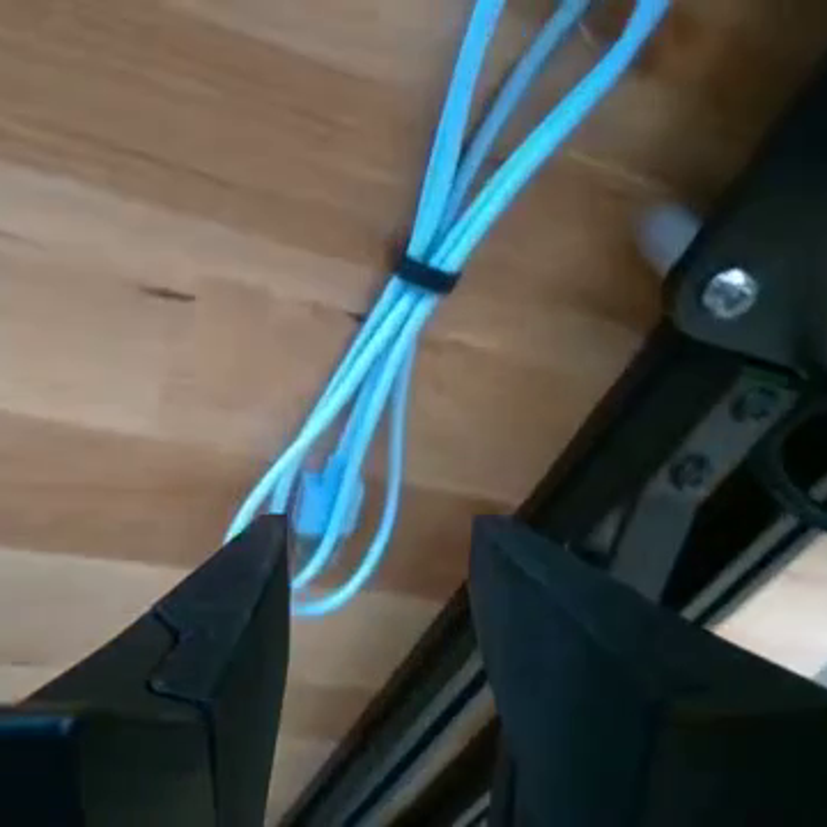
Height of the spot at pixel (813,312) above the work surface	0.028 m.
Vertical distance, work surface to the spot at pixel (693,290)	0.025 m.
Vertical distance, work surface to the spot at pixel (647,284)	0.000 m.
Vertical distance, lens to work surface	0.133 m.
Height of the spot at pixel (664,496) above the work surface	0.026 m.
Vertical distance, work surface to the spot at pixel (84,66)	0.000 m.
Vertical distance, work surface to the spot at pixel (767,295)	0.027 m.
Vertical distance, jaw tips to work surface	0.067 m.
